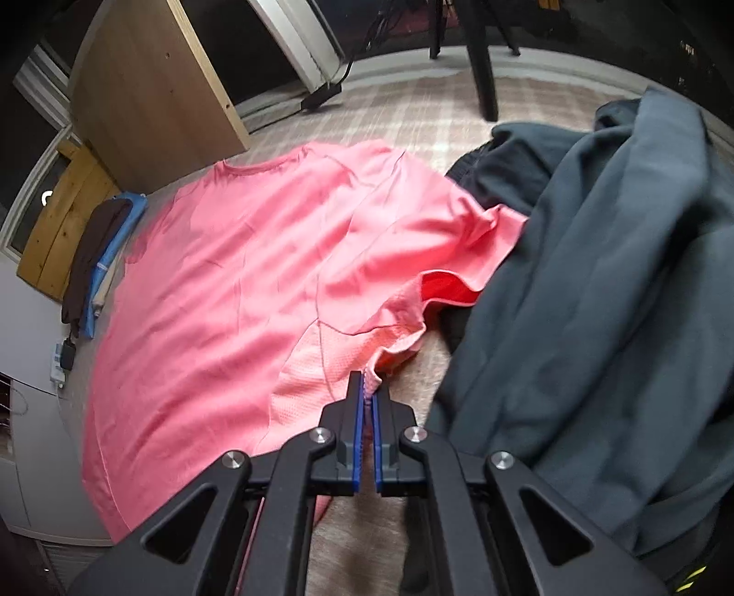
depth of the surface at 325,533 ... 11.5 centimeters
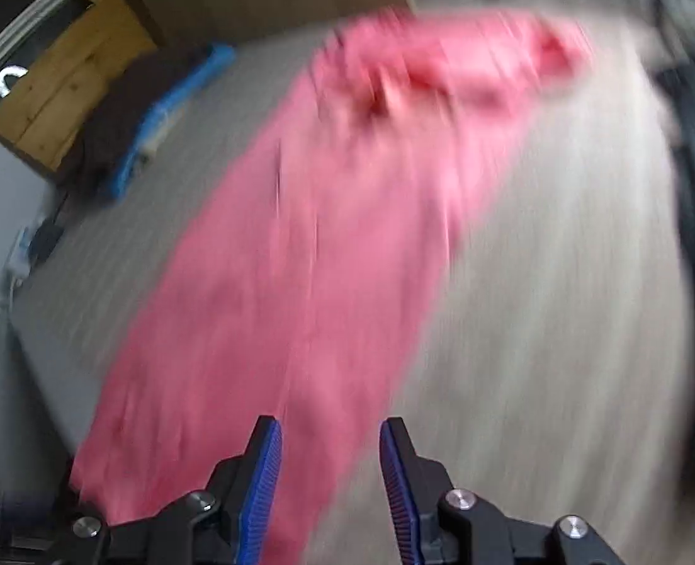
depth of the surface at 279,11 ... 49.3 centimeters
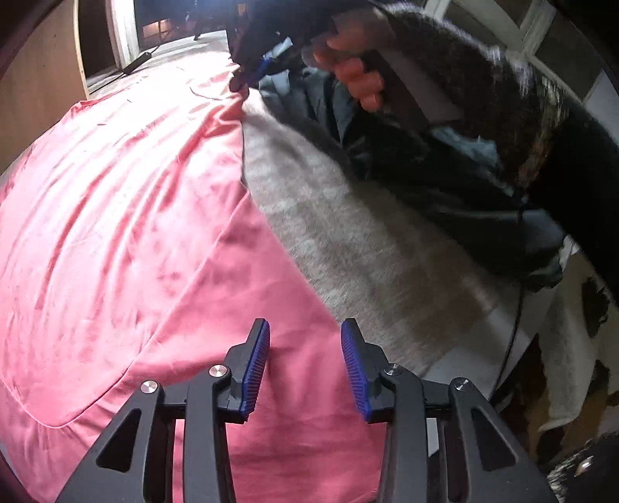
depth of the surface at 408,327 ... 15.0 centimeters
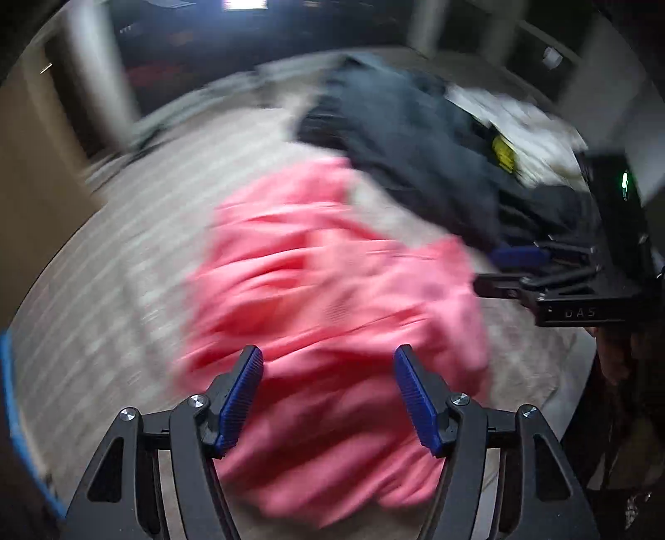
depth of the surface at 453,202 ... 21.0 centimeters
